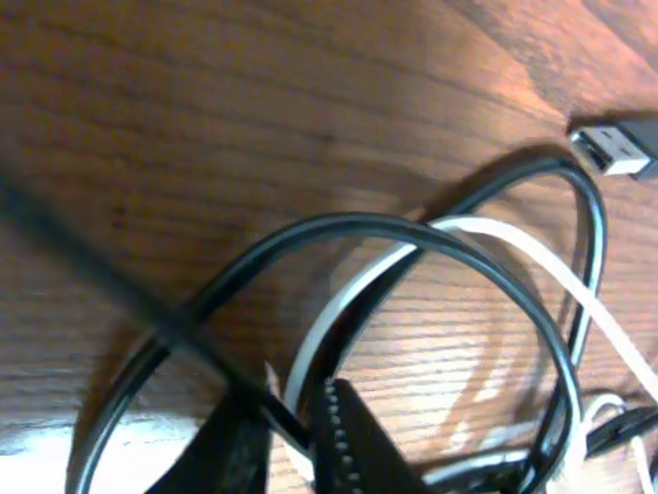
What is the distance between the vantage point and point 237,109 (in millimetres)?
71

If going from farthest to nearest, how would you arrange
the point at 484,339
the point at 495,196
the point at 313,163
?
the point at 484,339, the point at 495,196, the point at 313,163

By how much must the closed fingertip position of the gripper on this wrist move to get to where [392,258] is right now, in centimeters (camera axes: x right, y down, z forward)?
(2.3, -3.1, 0.3)

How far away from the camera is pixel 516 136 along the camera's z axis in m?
0.104

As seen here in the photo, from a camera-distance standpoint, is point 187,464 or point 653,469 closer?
point 187,464

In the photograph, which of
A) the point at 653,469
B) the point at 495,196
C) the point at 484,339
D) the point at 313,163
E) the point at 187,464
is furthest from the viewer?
the point at 653,469

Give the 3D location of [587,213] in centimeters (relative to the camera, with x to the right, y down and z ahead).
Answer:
(7.1, -0.9, 12.9)

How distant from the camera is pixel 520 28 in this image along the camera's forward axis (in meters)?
0.093

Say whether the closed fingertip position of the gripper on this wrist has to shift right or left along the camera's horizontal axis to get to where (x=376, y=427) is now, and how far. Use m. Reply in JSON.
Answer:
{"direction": "right", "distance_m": 0.017}

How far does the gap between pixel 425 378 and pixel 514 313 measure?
0.106 feet

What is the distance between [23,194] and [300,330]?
0.188ft

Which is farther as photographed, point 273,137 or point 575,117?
point 575,117

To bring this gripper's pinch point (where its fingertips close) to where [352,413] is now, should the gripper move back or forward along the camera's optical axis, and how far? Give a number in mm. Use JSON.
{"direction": "back", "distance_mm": 18}

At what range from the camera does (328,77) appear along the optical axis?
77 mm

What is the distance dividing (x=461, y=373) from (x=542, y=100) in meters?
0.074

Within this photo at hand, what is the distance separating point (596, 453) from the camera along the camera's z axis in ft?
0.613

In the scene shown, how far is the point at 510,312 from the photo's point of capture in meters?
0.130

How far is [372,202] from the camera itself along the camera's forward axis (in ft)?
0.301

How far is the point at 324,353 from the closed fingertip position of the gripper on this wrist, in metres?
0.014

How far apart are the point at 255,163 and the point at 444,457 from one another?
0.115m

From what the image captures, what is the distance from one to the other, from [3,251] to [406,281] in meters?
0.079

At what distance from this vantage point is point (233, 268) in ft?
0.264

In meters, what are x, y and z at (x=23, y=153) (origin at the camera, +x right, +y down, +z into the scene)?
(-0.043, -0.013, 0.059)

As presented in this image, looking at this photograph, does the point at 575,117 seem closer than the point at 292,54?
No

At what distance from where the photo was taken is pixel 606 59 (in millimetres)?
109

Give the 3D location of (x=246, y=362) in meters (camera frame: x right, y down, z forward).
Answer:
(-0.017, 0.024, 0.091)
